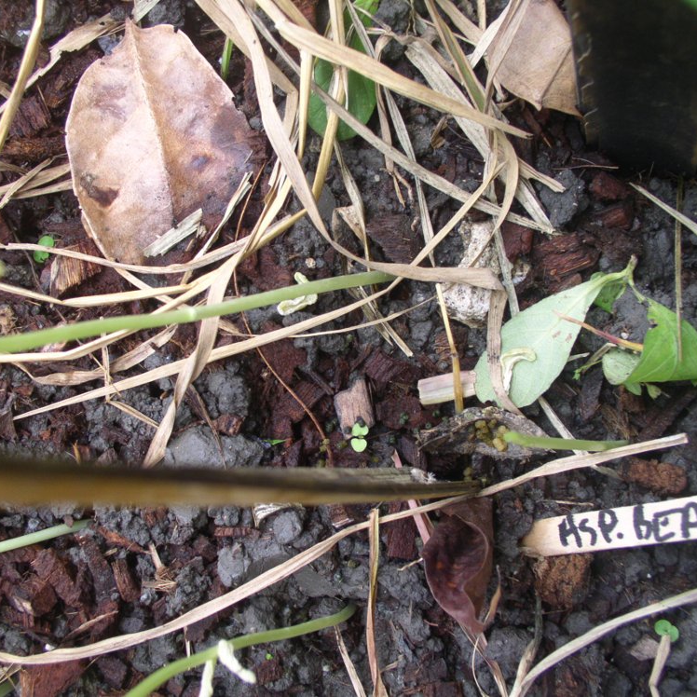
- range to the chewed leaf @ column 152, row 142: 10.6 in
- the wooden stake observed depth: 9.5 in
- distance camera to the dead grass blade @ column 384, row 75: 9.4 in
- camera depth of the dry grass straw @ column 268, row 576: 10.3 in
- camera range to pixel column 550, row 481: 10.2 in
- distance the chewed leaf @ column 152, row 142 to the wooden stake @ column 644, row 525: 7.3 in
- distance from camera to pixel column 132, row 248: 10.6 in
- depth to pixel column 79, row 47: 10.7 in
